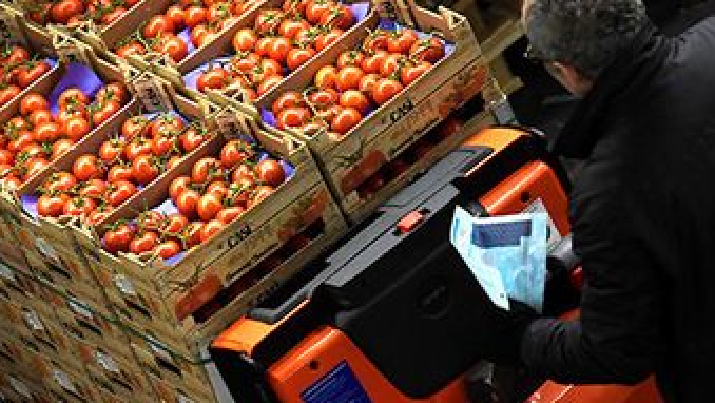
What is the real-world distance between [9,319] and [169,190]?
1228mm

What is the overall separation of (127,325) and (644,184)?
240cm

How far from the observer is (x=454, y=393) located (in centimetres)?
703

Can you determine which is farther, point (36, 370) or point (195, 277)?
point (36, 370)

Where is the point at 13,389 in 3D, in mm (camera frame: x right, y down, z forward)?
(-1227, 670, 9112)

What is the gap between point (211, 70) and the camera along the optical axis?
810cm

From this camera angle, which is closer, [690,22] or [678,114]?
[678,114]

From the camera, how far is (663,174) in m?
5.72

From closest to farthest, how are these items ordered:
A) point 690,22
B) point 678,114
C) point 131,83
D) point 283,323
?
point 678,114 < point 283,323 < point 131,83 < point 690,22

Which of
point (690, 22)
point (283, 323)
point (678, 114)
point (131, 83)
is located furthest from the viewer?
point (690, 22)

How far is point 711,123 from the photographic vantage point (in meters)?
5.73

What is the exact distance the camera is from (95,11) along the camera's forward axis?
875 cm

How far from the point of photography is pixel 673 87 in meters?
5.75

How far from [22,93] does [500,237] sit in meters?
2.49

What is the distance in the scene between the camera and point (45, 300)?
8.20m

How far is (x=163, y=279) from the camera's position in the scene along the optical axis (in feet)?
23.4

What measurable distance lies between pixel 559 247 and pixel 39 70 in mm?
2654

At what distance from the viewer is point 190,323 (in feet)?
23.5

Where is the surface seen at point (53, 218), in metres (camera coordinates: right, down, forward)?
(-0.91, 0.05, 7.68)

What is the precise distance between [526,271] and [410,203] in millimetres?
785

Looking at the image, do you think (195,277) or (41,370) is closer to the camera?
(195,277)

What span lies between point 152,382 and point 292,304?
1.03 meters

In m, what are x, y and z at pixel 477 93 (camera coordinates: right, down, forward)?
(0.36, -0.32, 7.55)
